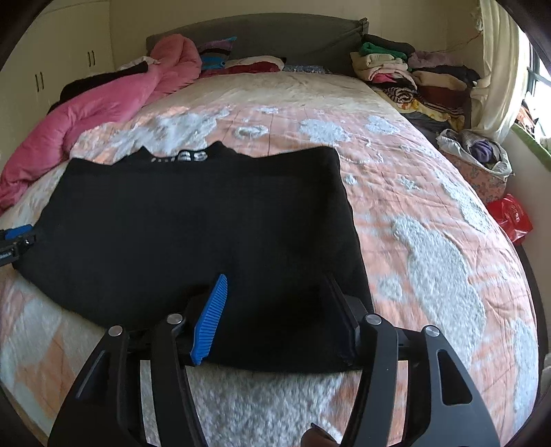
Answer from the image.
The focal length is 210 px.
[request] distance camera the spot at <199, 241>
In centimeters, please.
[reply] Close to 14.8 cm.
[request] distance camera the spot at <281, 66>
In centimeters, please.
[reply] Close to 130.4 cm.
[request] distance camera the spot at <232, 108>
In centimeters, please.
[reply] Close to 48.1 cm.
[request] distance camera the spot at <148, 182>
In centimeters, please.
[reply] Close to 19.9 cm.
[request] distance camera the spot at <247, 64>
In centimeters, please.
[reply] Close to 125.4 cm.
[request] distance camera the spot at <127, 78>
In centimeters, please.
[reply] Close to 52.2 cm.
